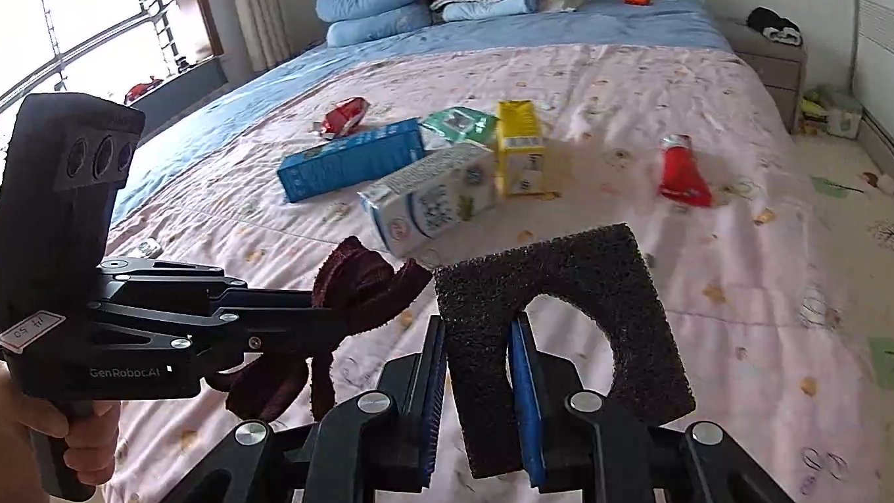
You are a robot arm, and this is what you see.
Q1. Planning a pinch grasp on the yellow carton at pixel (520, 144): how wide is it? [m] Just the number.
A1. 0.040

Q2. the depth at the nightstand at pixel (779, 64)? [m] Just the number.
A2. 1.221

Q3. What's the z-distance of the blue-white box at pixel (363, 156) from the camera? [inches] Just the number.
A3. 17.4

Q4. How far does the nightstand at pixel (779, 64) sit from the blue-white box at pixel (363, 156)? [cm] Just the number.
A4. 171.3

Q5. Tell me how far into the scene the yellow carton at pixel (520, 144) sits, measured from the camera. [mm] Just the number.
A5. 348

